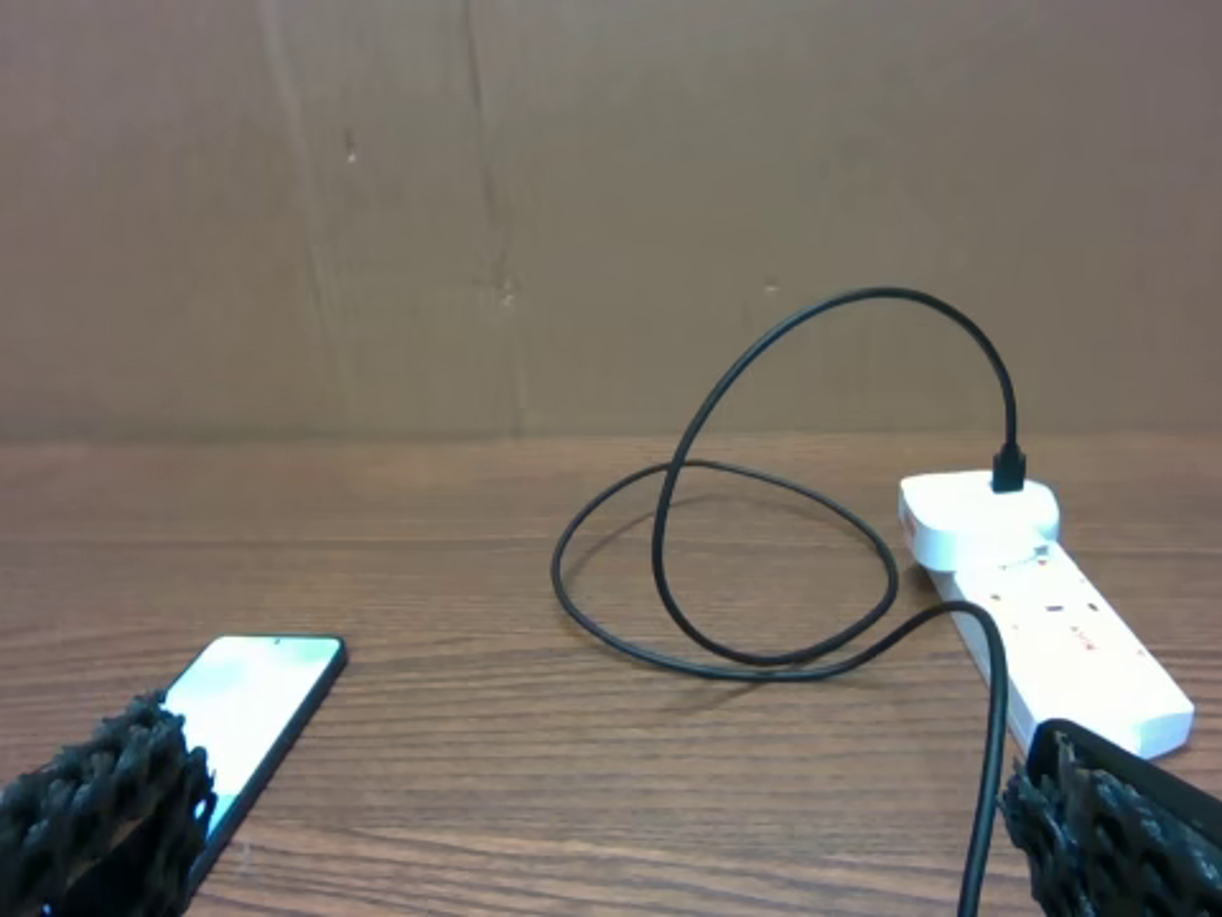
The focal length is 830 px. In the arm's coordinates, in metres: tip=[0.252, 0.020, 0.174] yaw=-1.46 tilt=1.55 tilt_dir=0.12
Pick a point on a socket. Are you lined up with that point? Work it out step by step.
Socket: pixel (1090, 668)
Going straight down, the gripper lands: below the picture
Error right in the picture ≈ 0.175 m
Error up in the picture ≈ 0.192 m
Picture right, in the arm's axes = (cos(yaw), sin(yaw)) = (cos(-1.46), sin(-1.46)) = (0.111, -0.994)
Picture up, in the arm's axes = (-sin(yaw), cos(yaw)) = (0.994, 0.111)
Move = error right × picture right + error up × picture up = 0.175 × (0.111, -0.994) + 0.192 × (0.994, 0.111) = (0.210, -0.153) m
New position = tip + move = (0.252, 0.020) + (0.210, -0.153) = (0.462, -0.133) m
Length of the move = √(0.210² + (-0.153)²) = 0.260 m
Lined up (within 0.02 m)? 0.260 ≥ 0.02, so no
